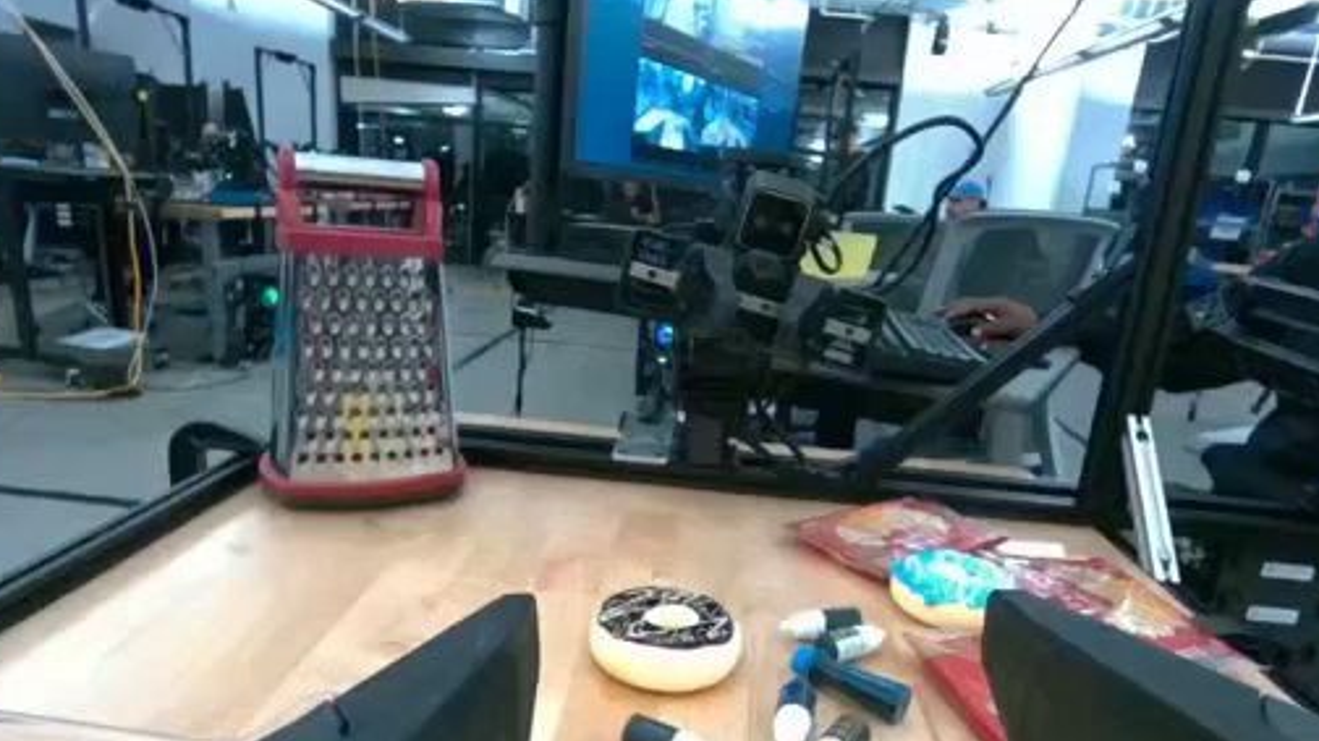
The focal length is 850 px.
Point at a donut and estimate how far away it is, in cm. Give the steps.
Location: (663, 632)
Edge pixels: (590, 640), (739, 640)
Size in the image = 739 - 590 = 149 px
Real size ~ 7.9 cm
Distance = focal length * real size / size in the image = 850 * 7.9 / 149 = 45.1 cm
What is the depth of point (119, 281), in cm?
421.2
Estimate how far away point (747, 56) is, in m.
1.308
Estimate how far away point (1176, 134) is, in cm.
66.6
